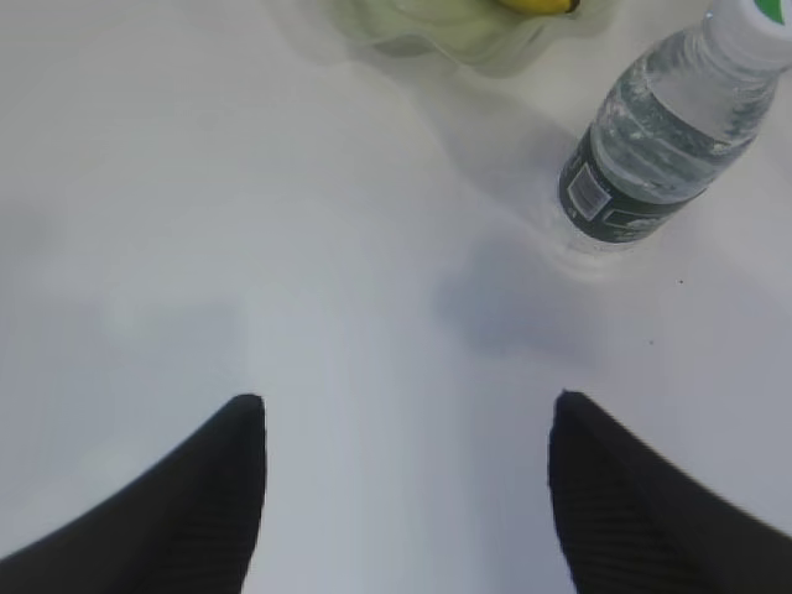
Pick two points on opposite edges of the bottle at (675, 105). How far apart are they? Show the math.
True span ≈ 5.7 cm
Endpoints: (635, 62), (731, 165)
Span in pixels = √((731 - 635)² + (165 - 62)²) = 141 px
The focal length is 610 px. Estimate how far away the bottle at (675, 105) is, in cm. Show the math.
Distance from the camera = focal length · true span / span in pixels = 610 · 5.7 / 141 = 24.7 cm
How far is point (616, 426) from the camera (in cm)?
10.3
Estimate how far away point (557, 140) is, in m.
0.37
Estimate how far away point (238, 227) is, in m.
0.35
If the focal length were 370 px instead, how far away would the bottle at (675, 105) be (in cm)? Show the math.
Distance from the camera = focal length · true span / span in pixels = 370 · 5.7 / 141 = 15.0 cm
